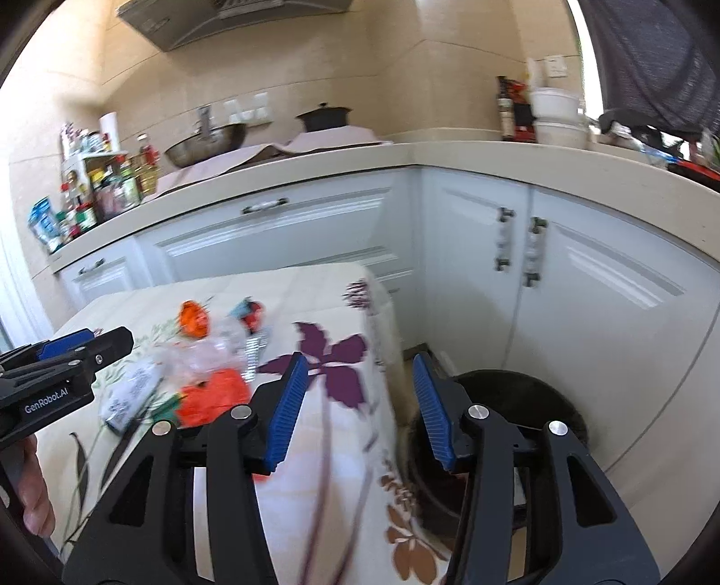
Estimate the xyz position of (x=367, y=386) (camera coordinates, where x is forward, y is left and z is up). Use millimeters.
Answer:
(228, -5, -82)

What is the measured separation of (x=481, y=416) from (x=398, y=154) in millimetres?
705

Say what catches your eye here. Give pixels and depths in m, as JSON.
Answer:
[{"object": "dark bin", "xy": [531, 405], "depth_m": 0.377}]

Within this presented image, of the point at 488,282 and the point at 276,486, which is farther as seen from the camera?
the point at 488,282

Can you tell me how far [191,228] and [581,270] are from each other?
2.688 ft

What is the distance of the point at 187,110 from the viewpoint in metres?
0.84

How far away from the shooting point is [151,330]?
1.083ft

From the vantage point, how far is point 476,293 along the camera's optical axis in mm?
598

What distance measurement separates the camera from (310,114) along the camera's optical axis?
793mm

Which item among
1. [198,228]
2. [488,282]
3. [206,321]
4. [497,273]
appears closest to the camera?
[206,321]

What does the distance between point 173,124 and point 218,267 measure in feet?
2.70

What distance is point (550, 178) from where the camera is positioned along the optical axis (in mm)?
288

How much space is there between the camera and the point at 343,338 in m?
0.27

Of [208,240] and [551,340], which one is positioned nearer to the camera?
[551,340]

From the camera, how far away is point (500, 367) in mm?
554

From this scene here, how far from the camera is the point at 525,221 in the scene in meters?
0.39

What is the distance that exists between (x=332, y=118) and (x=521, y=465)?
38.84 inches

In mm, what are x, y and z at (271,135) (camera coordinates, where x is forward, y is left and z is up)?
(1015, 387, 664)
